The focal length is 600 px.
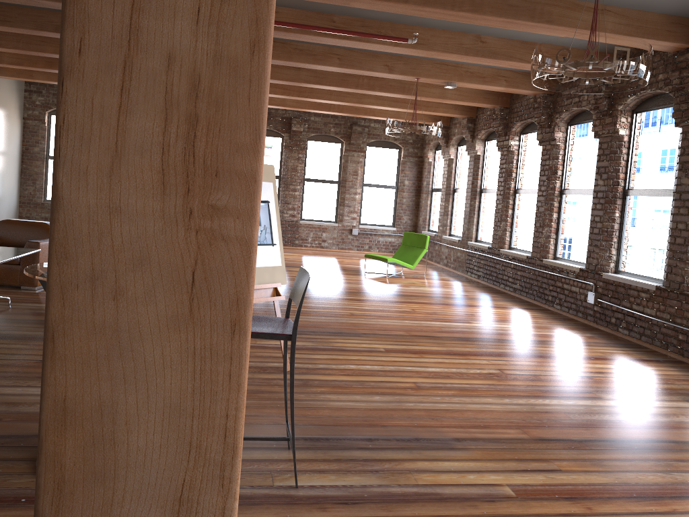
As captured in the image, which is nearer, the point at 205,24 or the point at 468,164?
the point at 205,24

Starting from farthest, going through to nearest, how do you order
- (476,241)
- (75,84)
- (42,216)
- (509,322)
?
(42,216), (476,241), (509,322), (75,84)

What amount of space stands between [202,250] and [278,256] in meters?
3.77

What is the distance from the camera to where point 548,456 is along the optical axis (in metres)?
3.36

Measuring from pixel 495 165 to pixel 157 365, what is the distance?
1086 cm

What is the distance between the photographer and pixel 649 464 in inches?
132

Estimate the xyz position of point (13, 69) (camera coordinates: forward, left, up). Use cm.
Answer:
(1149, 639, 311)

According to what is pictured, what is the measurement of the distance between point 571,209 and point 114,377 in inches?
333

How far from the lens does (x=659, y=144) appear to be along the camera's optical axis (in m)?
6.84

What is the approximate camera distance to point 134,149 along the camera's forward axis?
850mm

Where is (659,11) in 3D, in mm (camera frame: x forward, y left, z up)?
(5741, -3030, 2116)

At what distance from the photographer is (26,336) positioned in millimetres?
4893

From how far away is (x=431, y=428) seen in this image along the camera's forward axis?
363cm

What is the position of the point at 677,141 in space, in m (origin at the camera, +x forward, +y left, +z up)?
(6.56, -3.67, 0.98)

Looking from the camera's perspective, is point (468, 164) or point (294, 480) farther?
point (468, 164)

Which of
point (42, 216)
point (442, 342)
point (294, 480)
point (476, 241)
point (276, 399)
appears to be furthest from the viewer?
point (42, 216)

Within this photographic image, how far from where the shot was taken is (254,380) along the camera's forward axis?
427cm

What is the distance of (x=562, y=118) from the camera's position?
8.65m

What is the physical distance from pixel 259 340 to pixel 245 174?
4680 mm

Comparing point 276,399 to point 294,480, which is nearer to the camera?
point 294,480

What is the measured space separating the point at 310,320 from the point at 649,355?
354 cm

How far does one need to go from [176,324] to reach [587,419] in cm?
383

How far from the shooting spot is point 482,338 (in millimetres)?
6268
